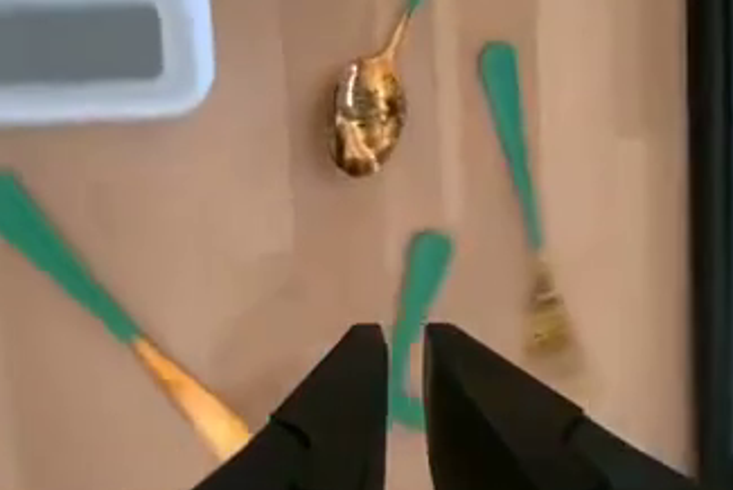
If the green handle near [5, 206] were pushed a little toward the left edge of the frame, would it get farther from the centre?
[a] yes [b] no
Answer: a
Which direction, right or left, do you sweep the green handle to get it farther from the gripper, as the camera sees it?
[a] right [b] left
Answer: b
